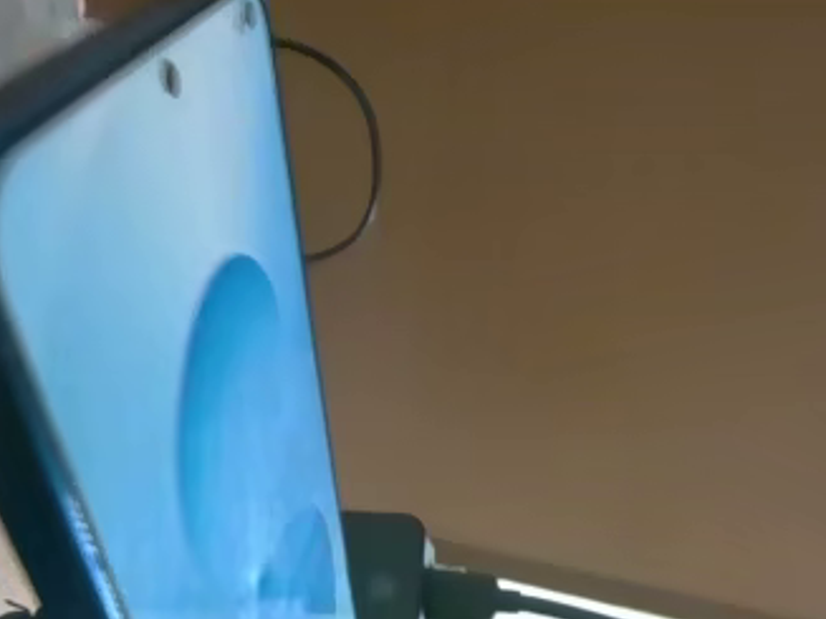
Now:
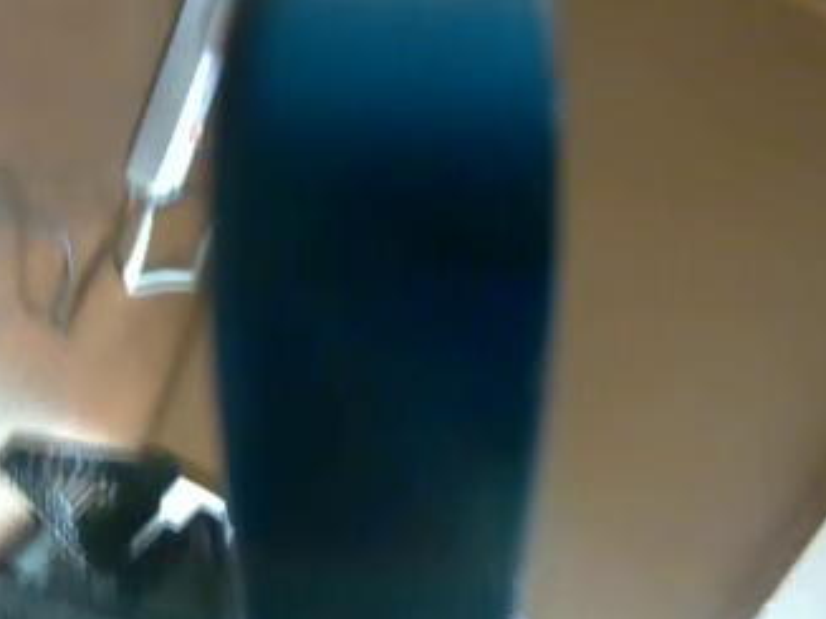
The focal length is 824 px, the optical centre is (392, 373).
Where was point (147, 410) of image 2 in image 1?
hidden
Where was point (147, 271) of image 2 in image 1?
hidden
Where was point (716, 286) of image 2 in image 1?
out of view
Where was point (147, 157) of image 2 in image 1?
hidden
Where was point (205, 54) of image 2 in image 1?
hidden
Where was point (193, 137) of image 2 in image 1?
hidden
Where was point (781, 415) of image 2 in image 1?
out of view
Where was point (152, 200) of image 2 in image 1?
hidden
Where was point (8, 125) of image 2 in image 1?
out of view
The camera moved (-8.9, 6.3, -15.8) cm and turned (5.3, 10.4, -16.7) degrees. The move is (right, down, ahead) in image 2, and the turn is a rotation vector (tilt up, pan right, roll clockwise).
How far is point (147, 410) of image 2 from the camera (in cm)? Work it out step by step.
Same point in image 1: hidden, so can't triangulate
Depth ~ 97.9 cm
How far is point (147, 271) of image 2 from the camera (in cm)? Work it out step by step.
Same point in image 1: hidden, so can't triangulate
Depth ~ 72.5 cm
